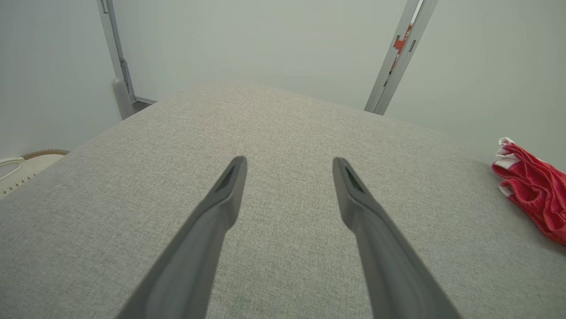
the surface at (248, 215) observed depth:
8.1 in
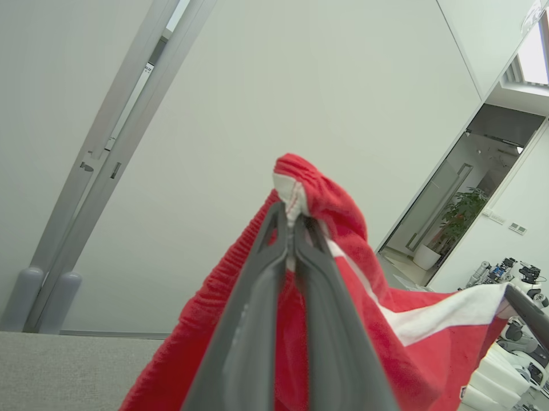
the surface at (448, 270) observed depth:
140.0 in
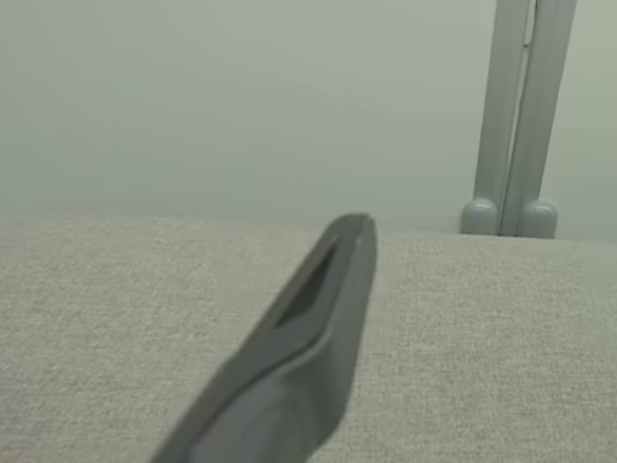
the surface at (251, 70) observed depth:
26.8 in
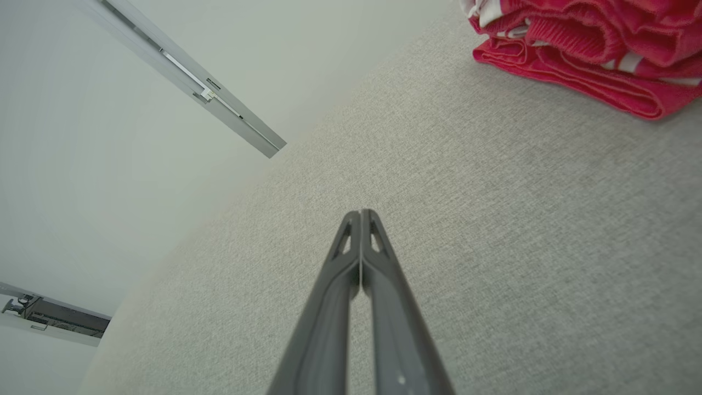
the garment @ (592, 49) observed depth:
5.3 in
